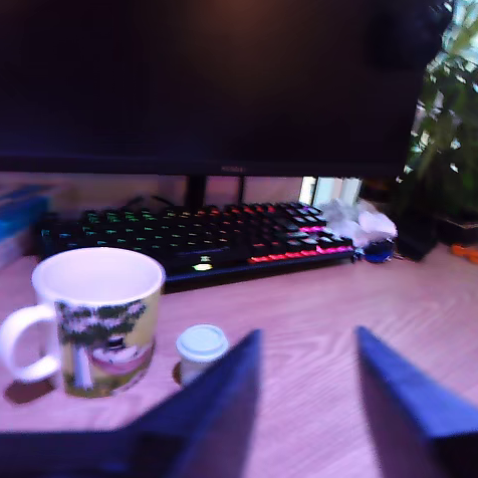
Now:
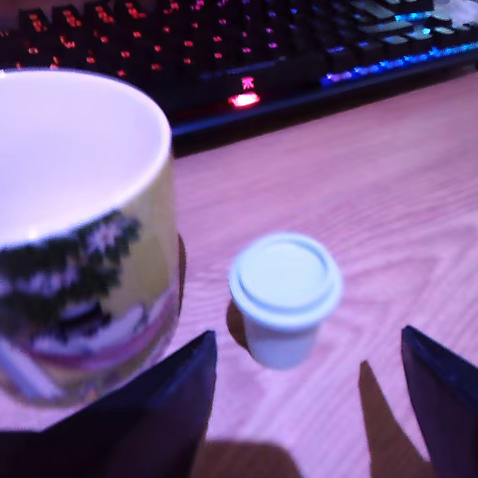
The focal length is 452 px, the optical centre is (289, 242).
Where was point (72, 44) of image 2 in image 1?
[112, 231]
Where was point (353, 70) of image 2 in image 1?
[268, 256]
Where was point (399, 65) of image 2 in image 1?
[297, 256]
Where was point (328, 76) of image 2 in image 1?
[252, 258]
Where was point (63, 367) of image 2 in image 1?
[100, 367]
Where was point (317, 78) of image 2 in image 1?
[246, 259]
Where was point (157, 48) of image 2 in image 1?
[156, 237]
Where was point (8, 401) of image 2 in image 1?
[62, 393]
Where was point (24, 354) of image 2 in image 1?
[87, 356]
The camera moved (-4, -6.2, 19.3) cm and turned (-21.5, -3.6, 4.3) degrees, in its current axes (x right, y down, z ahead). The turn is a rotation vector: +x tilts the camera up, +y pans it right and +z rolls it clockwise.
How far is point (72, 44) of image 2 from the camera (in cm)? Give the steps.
Same point in image 1: (112, 231)
Lens distortion: small
With the camera's turn undone = (112, 231) rotated by (21.5, 3.6, -4.3) degrees = (125, 67)
Parallax in x = 125 - 72 = 53 px
Pixels from centre = 125 - 289 = -164 px
Depth = (focal length * move right - pixels from centre * move ahead) / parallax = (452 * (-4) - (-164) * 19.3) / 53 = (-1808 - (-3165.2)) / 53 = 1357.2 / 53 = 25.6 cm
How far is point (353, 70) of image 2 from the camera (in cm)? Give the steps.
Same point in image 1: (268, 256)
Lens distortion: small
With the camera's turn undone = (268, 256) rotated by (21.5, 3.6, -4.3) degrees = (291, 81)
Parallax in x = 291 - 353 = -62 px
Pixels from centre = 291 - 289 = 2 px
Depth = (focal length * move right - pixels from centre * move ahead) / parallax = (452 * (-4) - 2 * 19.3) / (-62) = (-1808 - 38.6) / (-62) = -1846.6 / (-62) = 29.8 cm
